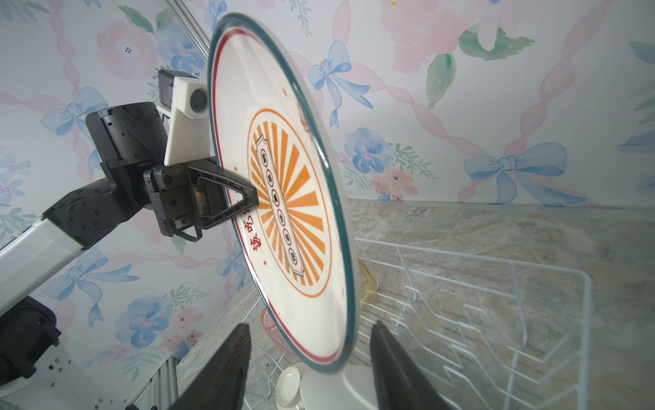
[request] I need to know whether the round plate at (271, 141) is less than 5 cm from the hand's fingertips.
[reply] no
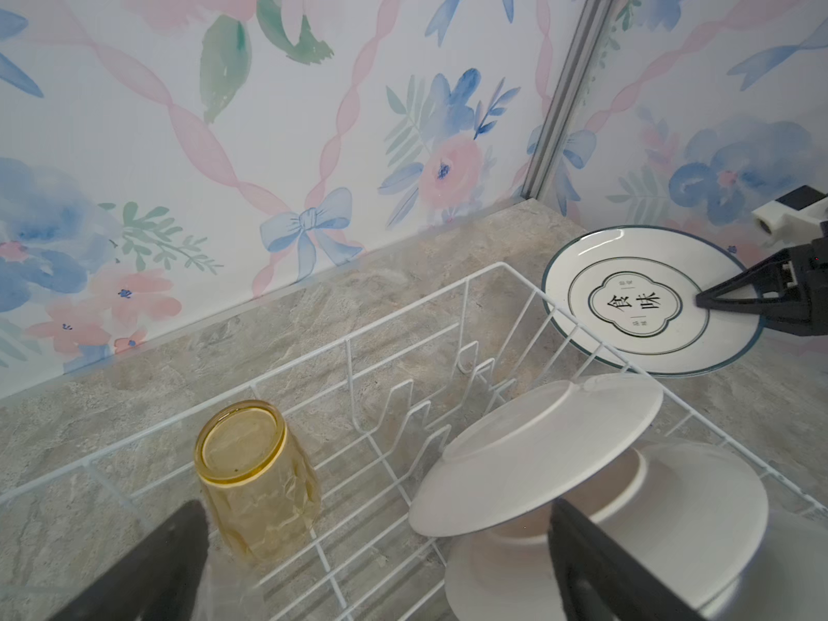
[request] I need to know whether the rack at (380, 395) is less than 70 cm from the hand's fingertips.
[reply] yes
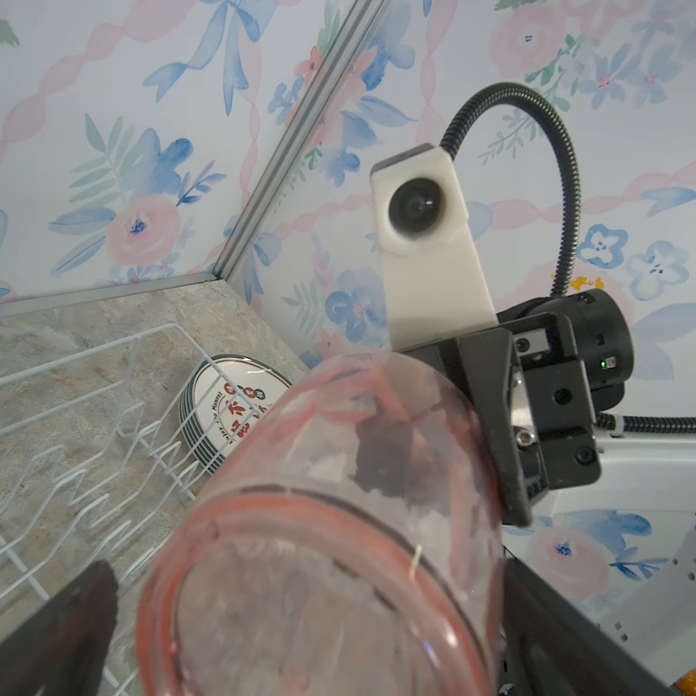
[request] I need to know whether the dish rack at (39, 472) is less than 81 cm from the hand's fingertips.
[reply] yes
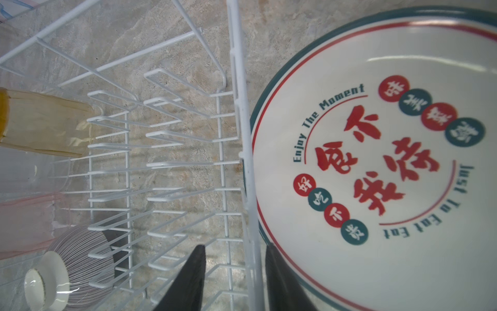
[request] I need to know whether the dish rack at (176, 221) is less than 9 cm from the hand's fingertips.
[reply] no
